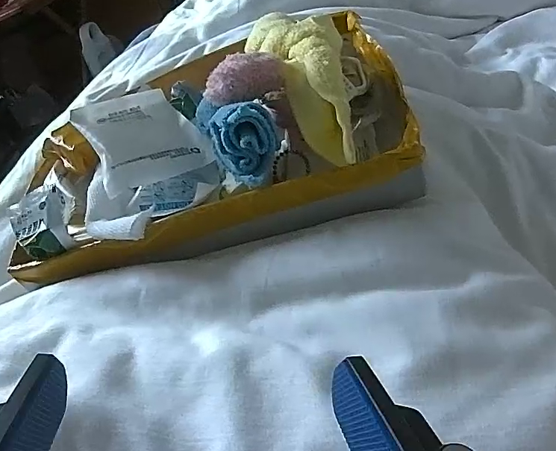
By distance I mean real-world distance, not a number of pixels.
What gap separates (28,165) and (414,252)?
0.366m

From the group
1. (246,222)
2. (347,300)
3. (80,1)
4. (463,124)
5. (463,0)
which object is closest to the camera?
(347,300)

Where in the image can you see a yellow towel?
(310, 54)

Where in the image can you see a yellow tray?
(407, 154)

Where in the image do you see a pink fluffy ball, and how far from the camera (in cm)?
(243, 76), 25.2 cm

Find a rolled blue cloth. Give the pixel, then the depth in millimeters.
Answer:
(243, 139), 237 millimeters

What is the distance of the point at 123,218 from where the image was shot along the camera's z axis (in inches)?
9.74

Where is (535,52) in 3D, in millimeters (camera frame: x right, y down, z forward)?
(393, -252, 569)

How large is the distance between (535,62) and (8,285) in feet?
2.255

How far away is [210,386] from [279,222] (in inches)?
4.29

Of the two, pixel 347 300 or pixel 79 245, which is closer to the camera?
pixel 347 300

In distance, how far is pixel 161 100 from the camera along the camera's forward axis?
29.9cm

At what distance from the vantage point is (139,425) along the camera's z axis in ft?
0.548

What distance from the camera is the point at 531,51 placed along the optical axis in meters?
0.581

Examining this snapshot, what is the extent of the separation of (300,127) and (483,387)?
16.1 cm

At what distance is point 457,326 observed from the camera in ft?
0.618

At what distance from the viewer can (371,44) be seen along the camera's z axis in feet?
0.967

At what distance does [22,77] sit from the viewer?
208.0 cm

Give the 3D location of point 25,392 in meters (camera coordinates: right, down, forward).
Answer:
(-0.054, 0.037, 0.084)

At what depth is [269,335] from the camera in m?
0.207

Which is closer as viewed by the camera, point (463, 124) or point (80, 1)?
point (463, 124)
